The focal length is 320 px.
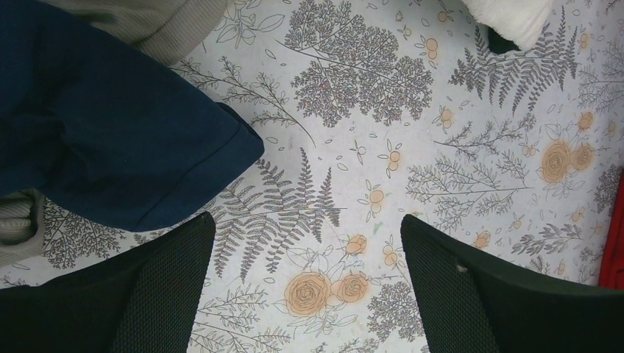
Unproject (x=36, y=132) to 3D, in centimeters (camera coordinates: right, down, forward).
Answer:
(-14.6, -2.5, 16.5)

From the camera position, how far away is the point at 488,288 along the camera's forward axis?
0.249 ft

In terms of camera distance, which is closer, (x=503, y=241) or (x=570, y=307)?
(x=570, y=307)

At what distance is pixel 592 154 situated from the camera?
345 mm

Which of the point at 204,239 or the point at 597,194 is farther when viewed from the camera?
the point at 597,194

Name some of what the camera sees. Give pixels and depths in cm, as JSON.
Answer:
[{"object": "dark blue brief", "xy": [110, 147], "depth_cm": 18.0}]

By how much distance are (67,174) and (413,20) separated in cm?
26.2

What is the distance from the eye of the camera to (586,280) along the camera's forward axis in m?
0.380

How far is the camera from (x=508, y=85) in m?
0.290

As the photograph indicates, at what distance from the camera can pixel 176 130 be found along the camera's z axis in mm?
183

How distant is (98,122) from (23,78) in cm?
3.4

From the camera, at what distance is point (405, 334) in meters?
0.302

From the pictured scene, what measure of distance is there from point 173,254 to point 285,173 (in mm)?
137

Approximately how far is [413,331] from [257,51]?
11.21 inches

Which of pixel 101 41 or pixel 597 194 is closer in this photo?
pixel 101 41

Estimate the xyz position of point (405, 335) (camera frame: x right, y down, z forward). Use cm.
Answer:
(8.9, 15.0, 30.3)

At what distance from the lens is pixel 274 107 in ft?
0.740

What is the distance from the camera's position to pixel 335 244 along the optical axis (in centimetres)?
26.1
